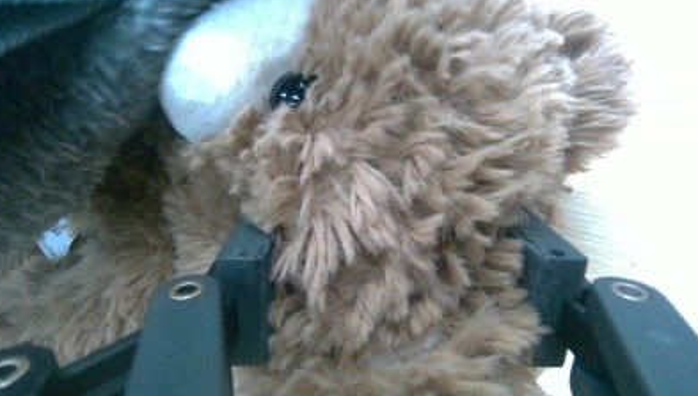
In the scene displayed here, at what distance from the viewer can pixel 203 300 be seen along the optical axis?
6.5 centimetres

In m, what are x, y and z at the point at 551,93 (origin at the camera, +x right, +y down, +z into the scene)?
(0.043, -0.022, 0.081)

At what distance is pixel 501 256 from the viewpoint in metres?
0.078

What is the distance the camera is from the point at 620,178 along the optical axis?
0.152m

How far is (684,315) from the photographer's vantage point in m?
0.112

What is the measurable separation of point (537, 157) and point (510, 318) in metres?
0.033

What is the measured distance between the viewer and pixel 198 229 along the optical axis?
10.0 cm

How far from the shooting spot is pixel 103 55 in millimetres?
80

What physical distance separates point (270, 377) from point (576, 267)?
0.064 metres

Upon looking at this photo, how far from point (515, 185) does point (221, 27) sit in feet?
0.230

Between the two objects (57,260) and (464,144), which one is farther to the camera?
(57,260)

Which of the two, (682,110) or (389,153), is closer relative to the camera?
(389,153)

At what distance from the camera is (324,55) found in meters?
0.080

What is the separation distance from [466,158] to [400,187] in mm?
14

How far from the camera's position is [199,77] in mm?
91

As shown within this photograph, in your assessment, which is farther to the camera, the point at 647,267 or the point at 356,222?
the point at 647,267

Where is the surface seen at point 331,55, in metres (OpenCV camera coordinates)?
(-0.004, -0.029, 0.080)
